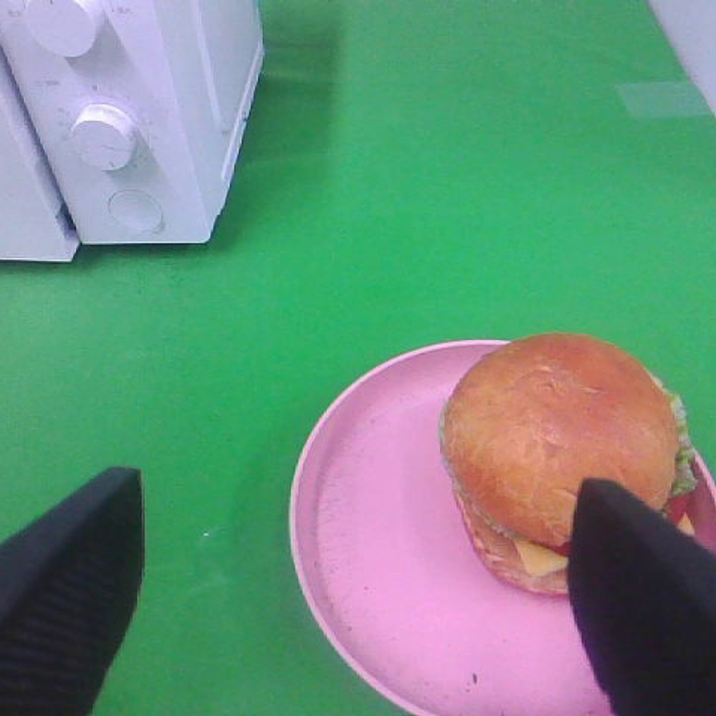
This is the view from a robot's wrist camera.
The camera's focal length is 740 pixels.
**Question:** How far are the tips of the gripper jaws from the pink plate seen at column 364, row 554? No need to be exact. Write numbers in words.
**Answer:** Twenty-six centimetres.

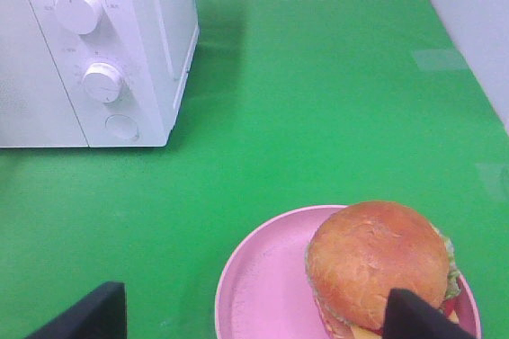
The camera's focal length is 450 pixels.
**Question:** How far are the tips of the gripper jaws from the burger? No need to be exact. Write numbers in words.
**Answer:** Twenty centimetres.

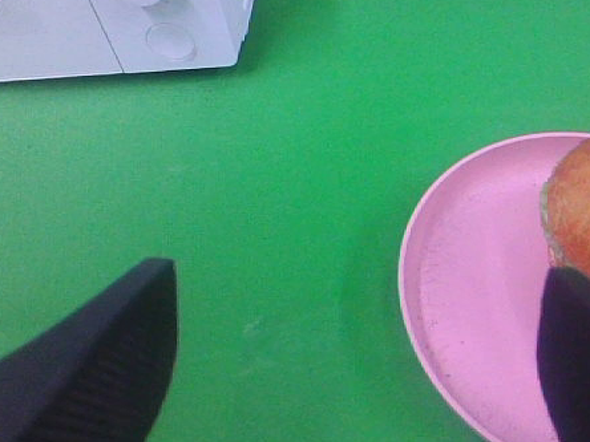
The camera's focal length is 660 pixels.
**Question:** How far are the tips of the gripper jaws from the pink plate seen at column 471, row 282? No need to be exact. Write numbers in words.
**Answer:** Twenty-eight centimetres.

